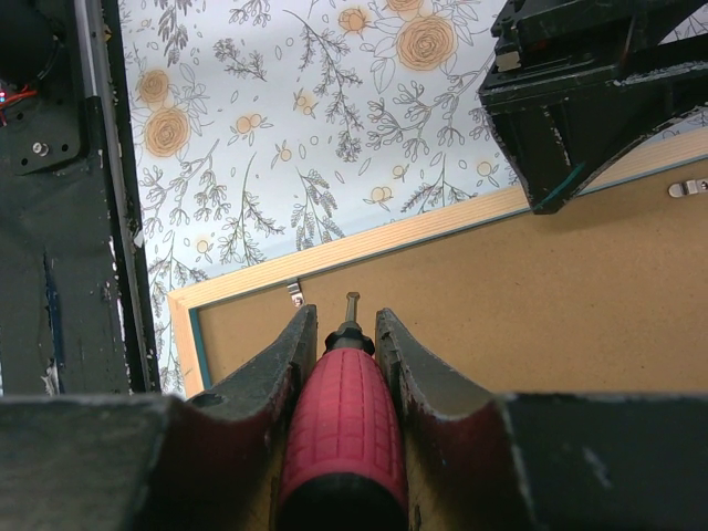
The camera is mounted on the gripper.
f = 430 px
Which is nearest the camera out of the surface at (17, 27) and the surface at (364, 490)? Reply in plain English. The surface at (364, 490) is closer to the camera.
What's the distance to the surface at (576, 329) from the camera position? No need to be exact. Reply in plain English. The depth is 243 mm.
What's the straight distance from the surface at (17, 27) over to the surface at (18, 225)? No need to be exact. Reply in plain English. Roughly 149 mm in a straight line.
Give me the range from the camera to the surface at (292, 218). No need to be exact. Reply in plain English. About 301 mm.
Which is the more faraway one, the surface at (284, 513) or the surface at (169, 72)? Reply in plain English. The surface at (169, 72), I'd say.
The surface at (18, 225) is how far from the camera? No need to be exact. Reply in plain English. Close to 351 mm.
